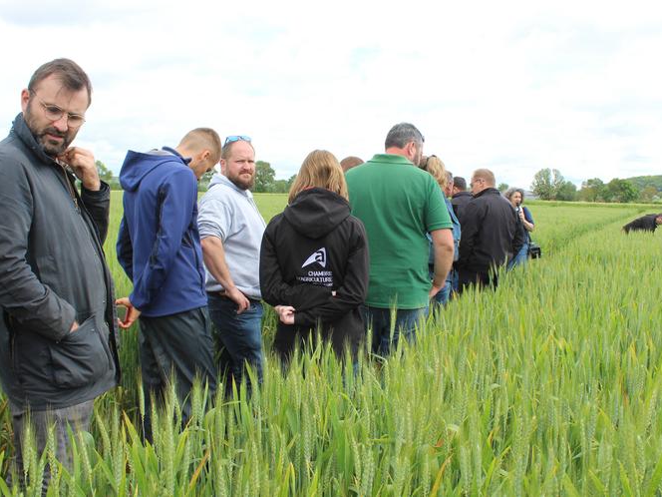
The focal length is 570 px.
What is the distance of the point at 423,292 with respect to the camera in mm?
3639

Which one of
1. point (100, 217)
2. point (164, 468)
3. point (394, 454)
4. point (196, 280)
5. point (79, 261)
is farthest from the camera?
point (196, 280)

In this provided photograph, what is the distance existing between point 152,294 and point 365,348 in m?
1.16

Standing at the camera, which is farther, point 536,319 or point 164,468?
point 536,319

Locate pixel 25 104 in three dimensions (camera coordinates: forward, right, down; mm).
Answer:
(1957, -1037, -489)

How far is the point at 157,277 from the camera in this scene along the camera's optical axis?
2634 mm

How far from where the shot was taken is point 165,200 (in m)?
2.62

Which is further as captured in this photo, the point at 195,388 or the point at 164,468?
the point at 195,388

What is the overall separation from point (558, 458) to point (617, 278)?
390 centimetres

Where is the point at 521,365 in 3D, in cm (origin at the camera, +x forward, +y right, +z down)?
(196, 66, 40)

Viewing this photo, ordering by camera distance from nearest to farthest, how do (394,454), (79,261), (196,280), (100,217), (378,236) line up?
(394,454), (79,261), (100,217), (196,280), (378,236)

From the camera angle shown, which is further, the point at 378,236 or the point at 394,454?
the point at 378,236

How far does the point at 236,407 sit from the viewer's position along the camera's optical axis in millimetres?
1720

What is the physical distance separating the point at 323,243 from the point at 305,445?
1761 mm

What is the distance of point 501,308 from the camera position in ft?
11.4

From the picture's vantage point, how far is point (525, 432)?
4.06ft

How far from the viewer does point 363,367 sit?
5.83ft

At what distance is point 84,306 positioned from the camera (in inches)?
78.7

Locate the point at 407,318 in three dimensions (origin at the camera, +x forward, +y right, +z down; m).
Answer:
(3.64, 0.49, 0.45)

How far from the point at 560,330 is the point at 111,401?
2386 millimetres

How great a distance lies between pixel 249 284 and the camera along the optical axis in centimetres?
336

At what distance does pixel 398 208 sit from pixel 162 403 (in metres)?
1.77

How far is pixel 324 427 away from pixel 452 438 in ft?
1.05
